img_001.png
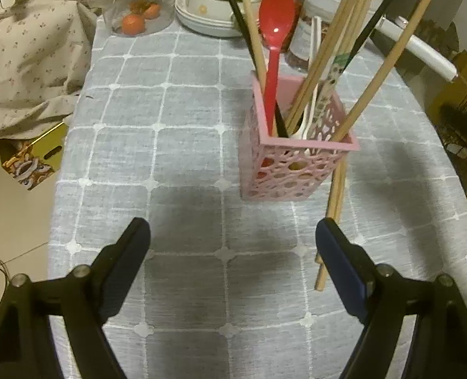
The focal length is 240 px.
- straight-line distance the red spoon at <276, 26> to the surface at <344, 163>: 185 mm
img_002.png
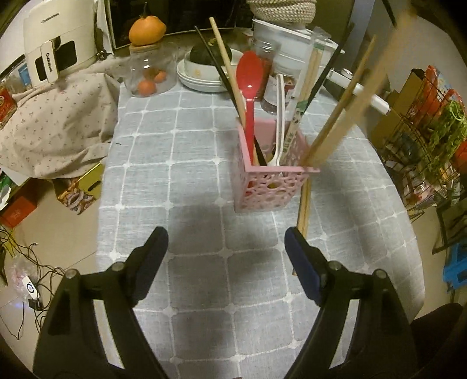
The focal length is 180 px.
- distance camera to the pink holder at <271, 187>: 184 mm
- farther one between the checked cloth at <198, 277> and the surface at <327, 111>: the surface at <327, 111>
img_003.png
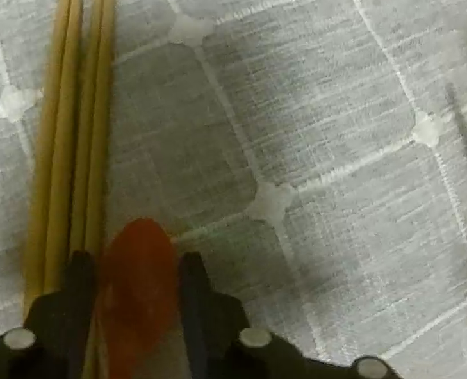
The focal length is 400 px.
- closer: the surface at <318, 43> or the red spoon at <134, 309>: the red spoon at <134, 309>
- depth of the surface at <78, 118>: 128 mm
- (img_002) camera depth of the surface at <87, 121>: 375 mm
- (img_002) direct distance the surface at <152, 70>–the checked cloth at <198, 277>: 411 mm
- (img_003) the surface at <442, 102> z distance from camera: 145 mm
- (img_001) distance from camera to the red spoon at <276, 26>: 140 mm
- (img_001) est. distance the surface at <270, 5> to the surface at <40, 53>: 456 mm
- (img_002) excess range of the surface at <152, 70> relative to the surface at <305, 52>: 47 mm
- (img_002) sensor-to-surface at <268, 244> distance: 215 mm
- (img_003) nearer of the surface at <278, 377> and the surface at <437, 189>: the surface at <278, 377>
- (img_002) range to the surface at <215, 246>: 209 mm
